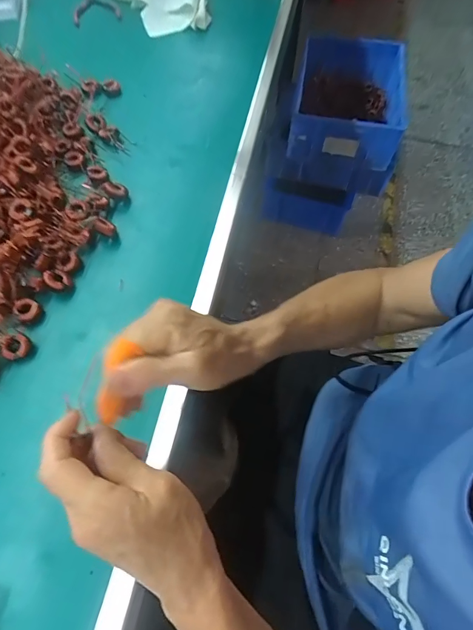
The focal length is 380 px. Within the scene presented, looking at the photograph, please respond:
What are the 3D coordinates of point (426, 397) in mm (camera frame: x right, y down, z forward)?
(139, 61, 280)

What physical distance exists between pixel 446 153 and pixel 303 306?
5.351 ft

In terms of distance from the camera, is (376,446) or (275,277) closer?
(376,446)

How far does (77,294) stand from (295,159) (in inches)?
35.82

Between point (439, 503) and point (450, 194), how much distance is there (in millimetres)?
1557

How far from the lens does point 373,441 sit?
34.0 cm

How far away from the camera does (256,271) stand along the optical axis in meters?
1.300

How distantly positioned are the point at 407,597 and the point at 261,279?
1083 millimetres

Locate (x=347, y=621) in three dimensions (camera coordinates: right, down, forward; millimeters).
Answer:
(111, 305, 381)

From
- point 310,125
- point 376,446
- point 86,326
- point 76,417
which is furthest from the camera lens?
point 310,125

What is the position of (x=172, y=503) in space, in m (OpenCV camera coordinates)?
(-0.040, 0.118, 0.239)

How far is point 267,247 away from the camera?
1.315 m

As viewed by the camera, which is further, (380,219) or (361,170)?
(380,219)

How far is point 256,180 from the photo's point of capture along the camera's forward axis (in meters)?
1.215

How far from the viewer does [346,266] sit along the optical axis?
1.342 metres

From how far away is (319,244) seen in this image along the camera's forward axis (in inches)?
52.86

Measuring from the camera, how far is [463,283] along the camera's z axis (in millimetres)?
299

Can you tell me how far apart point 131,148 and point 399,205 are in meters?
1.226

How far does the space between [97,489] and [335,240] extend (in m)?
1.257

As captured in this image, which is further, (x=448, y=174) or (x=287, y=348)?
(x=448, y=174)

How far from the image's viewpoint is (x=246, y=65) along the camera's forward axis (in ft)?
2.166

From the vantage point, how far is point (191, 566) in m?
0.233

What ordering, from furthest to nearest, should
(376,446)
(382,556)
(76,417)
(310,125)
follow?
(310,125) → (376,446) → (382,556) → (76,417)
